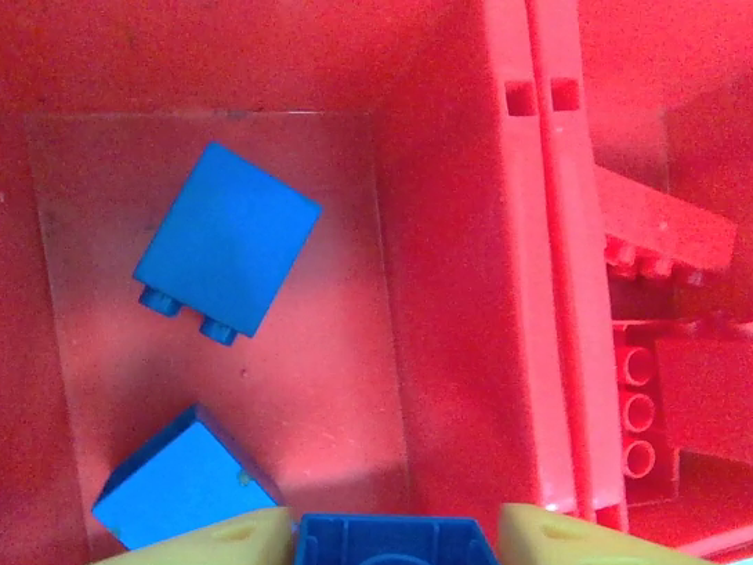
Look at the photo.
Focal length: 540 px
Q: Of two statements, 'the blue lego at (x=218, y=259) is left of the centre' and 'the blue lego at (x=218, y=259) is right of the centre', which is false, the second or the first?
A: The second
Q: Suppose you tipped the photo onto its side so its top edge faced right. Which of the blue lego at (x=218, y=259) or the smaller blue brick at (x=191, y=480) would sit nearer the left edge?
A: The smaller blue brick
Q: If the photo is revealed on screen with an upward wipe, which of the blue lego at (x=218, y=259) or the smaller blue brick at (x=191, y=480) shows up first?
A: The smaller blue brick
